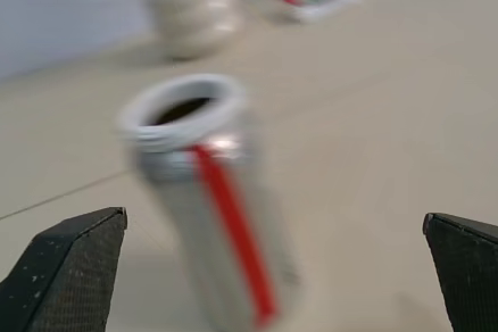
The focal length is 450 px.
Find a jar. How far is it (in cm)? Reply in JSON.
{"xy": [206, 204], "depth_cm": 15.4}
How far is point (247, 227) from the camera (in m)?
0.16
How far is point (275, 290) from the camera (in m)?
0.18
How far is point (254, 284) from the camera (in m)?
0.17
